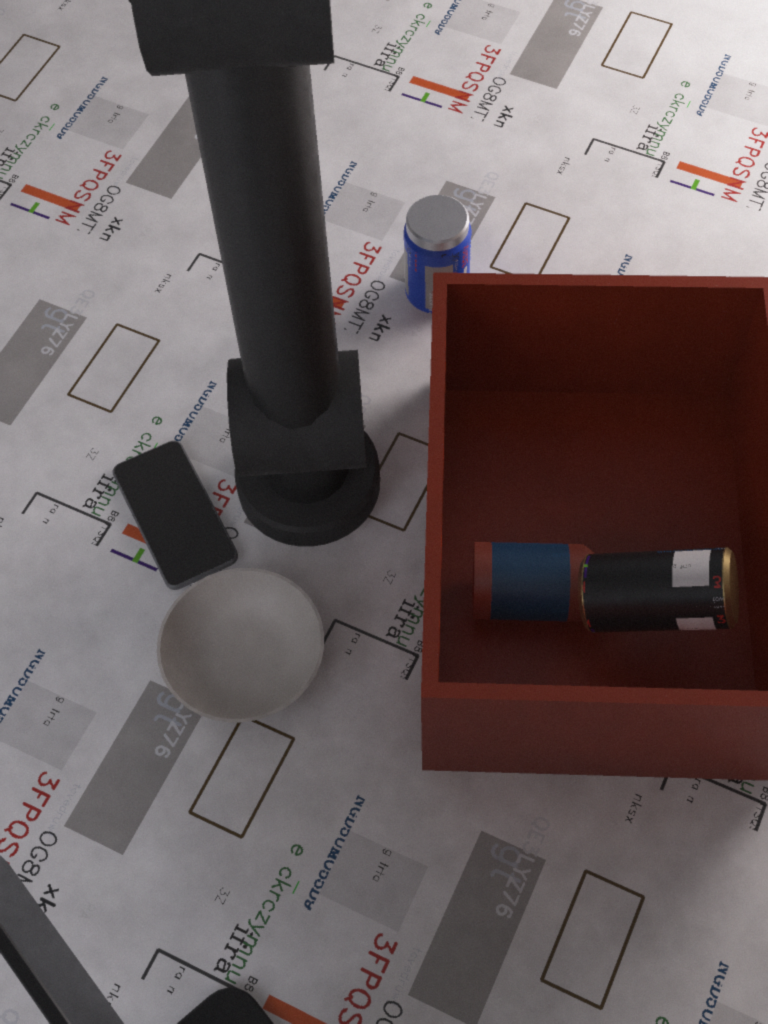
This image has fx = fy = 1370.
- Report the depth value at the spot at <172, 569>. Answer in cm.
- Its depth is about 126.2cm.
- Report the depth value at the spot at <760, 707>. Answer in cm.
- Its depth is about 101.2cm.
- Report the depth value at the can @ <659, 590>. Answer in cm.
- Its depth is about 109.9cm.
